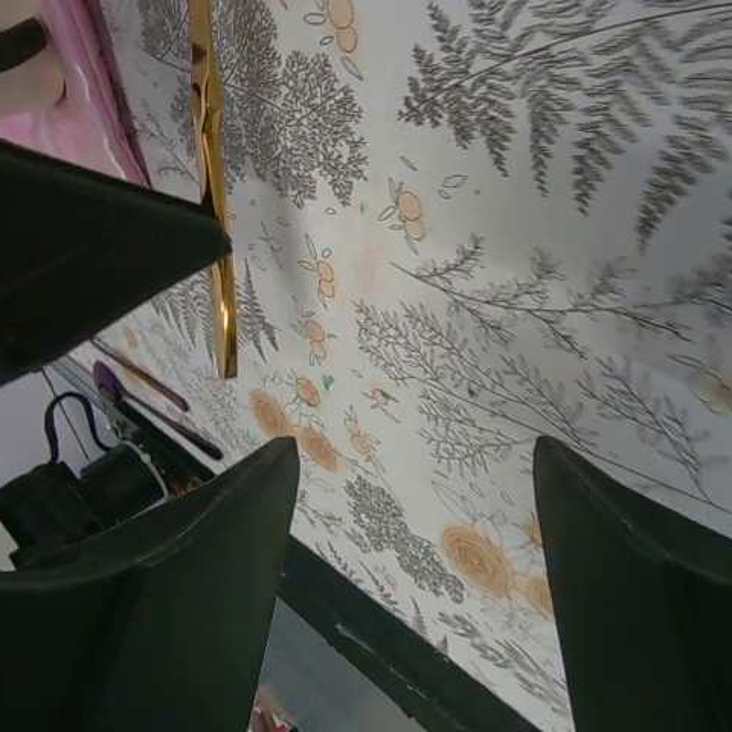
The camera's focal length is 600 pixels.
Operator: What is the lateral distance, with direction, from the gripper tips to the knife at (211, 199)? A rough figure will do. Write numbers in words.
Robot: seven centimetres left
Operator: After going 4 centimetres forward, am I still short of the knife at (211, 199)?
Robot: yes
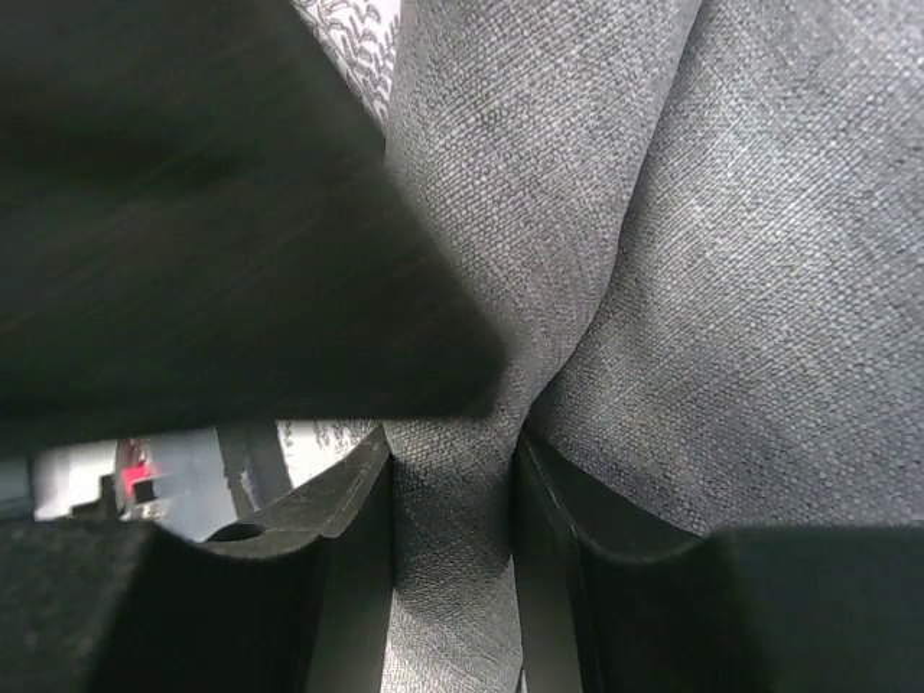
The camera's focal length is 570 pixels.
Operator: What is the lateral distance, with direction, from the gripper tips to the napkin at (679, 260)? A rough figure will do. Write numbers in words.
Robot: four centimetres right
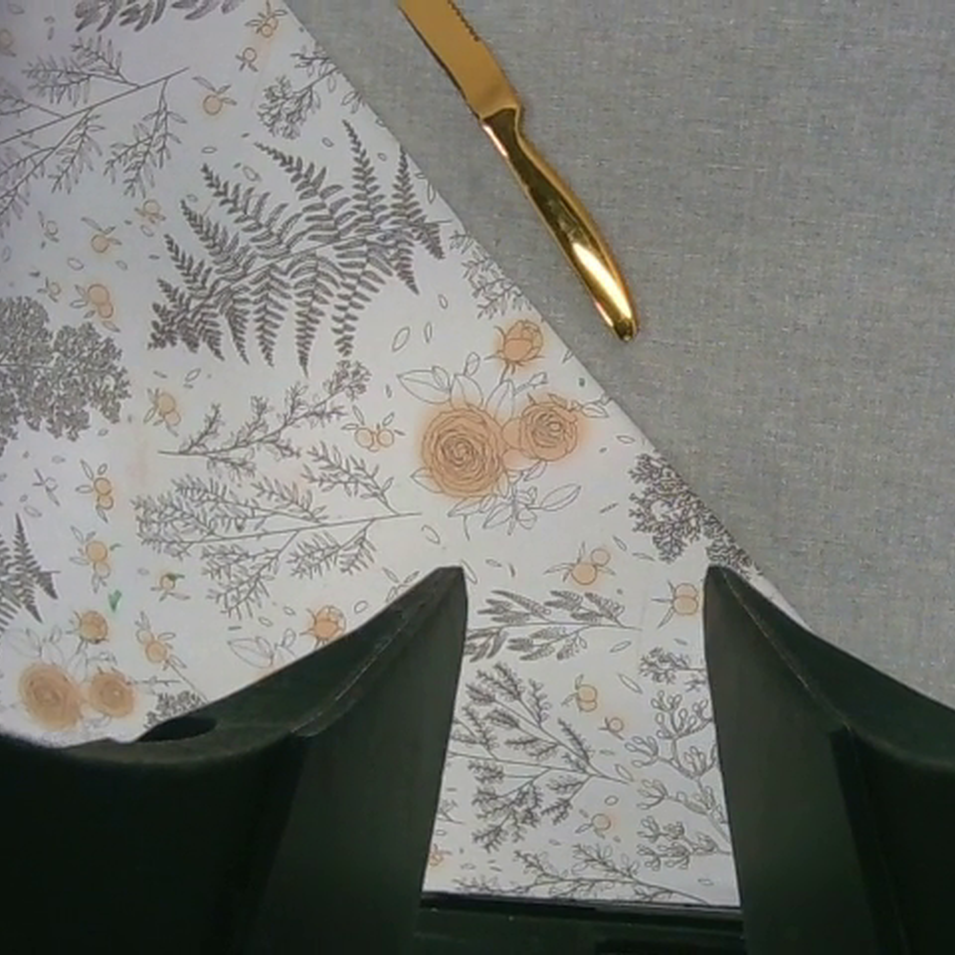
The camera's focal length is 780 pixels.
Operator: What is the lateral distance, with direction, from the gripper tips to the napkin at (848, 239)? A rough figure will do. Write numbers in words.
Robot: ten centimetres right
